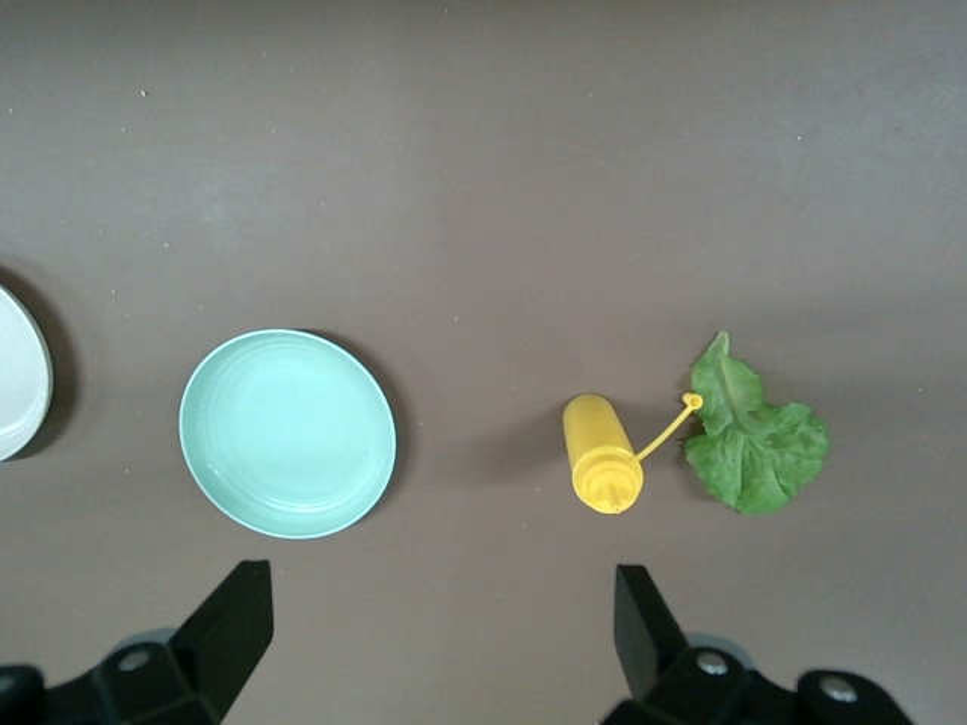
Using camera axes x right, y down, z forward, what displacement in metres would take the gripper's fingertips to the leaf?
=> [0.255, 0.018, 0.355]
